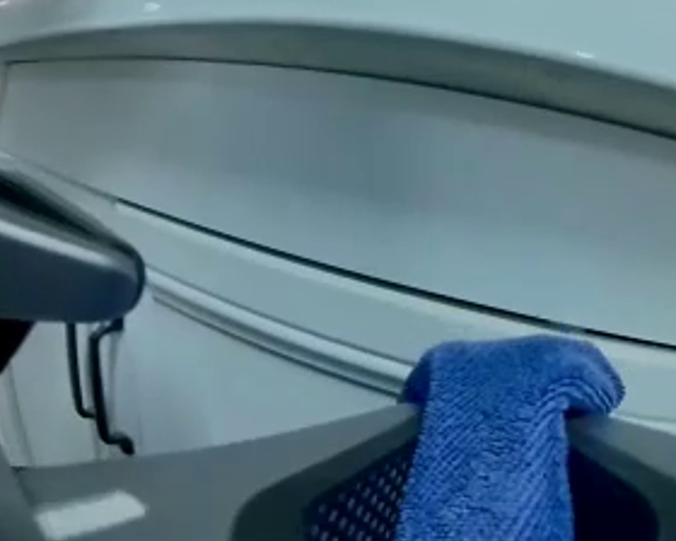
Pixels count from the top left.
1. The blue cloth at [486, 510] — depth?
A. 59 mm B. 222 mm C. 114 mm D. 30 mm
A
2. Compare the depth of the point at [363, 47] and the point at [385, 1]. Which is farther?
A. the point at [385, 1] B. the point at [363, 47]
B
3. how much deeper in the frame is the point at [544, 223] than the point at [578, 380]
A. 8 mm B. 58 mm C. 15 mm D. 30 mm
B
